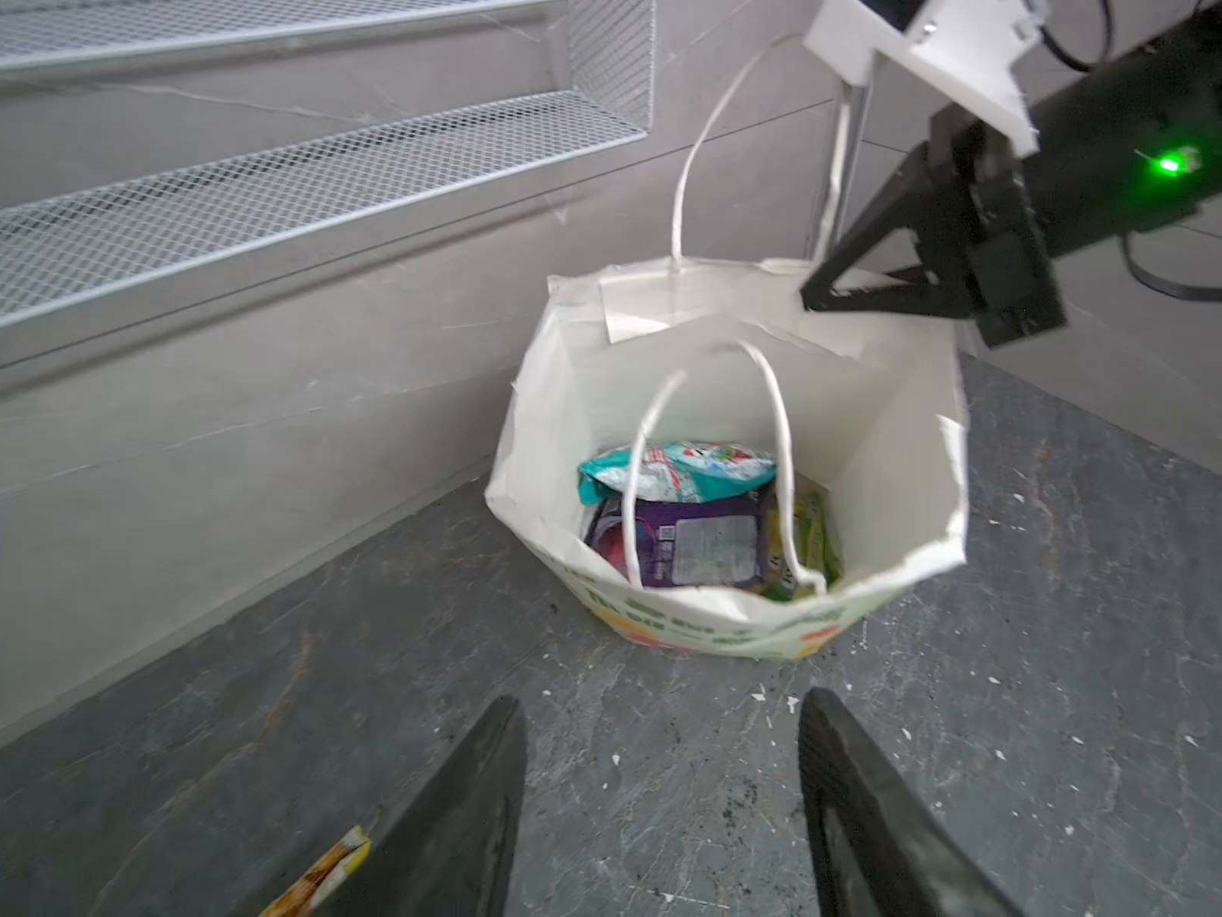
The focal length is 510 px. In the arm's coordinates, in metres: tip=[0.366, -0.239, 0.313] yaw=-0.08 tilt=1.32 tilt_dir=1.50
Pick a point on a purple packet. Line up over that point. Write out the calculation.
Purple packet: pixel (701, 542)
Where the gripper would land: below the picture
Offset right in the picture ≈ 0.026 m
Offset up in the picture ≈ 0.207 m
Picture right, in the arm's axes = (cos(yaw), sin(yaw)) = (cos(-0.08), sin(-0.08)) = (0.997, -0.080)
Picture up, in the arm's axes = (-sin(yaw), cos(yaw)) = (0.080, 0.997)
Move = offset right * picture right + offset up * picture up = 0.026 * (0.997, -0.080) + 0.207 * (0.080, 0.997) = (0.042, 0.204) m
New position = tip + move = (0.366, -0.239) + (0.042, 0.204) = (0.408, -0.035) m
Distance to move = sqrt(0.042^2 + 0.204^2) = 0.208 m
Lined up before moving (within 0.02 m)? 0.208 >= 0.02, so no
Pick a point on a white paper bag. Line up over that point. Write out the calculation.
White paper bag: pixel (635, 322)
Where the gripper would land: below the picture
Offset right in the picture ≈ -0.014 m
Offset up in the picture ≈ 0.226 m
Picture right, in the arm's axes = (cos(yaw), sin(yaw)) = (cos(-0.08), sin(-0.08)) = (0.997, -0.080)
Picture up, in the arm's axes = (-sin(yaw), cos(yaw)) = (0.080, 0.997)
Move = offset right * picture right + offset up * picture up = -0.014 * (0.997, -0.080) + 0.226 * (0.080, 0.997) = (0.004, 0.226) m
New position = tip + move = (0.366, -0.239) + (0.004, 0.226) = (0.370, -0.013) m
Distance to move = sqrt(0.004^2 + 0.226^2) = 0.226 m
Lined up before moving (within 0.02 m)? 0.226 >= 0.02, so no
